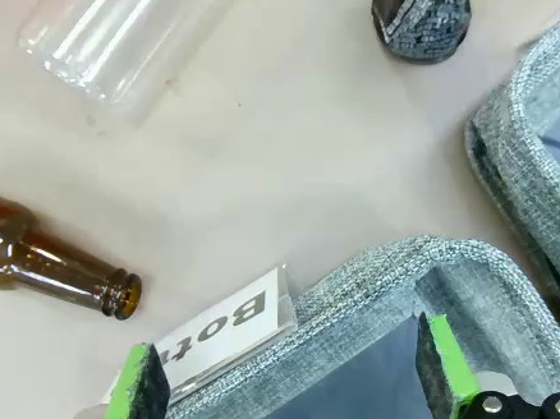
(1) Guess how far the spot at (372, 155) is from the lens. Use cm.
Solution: 24.8 cm
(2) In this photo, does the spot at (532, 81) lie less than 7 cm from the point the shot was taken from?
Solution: no
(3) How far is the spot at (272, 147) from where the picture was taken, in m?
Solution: 0.256 m
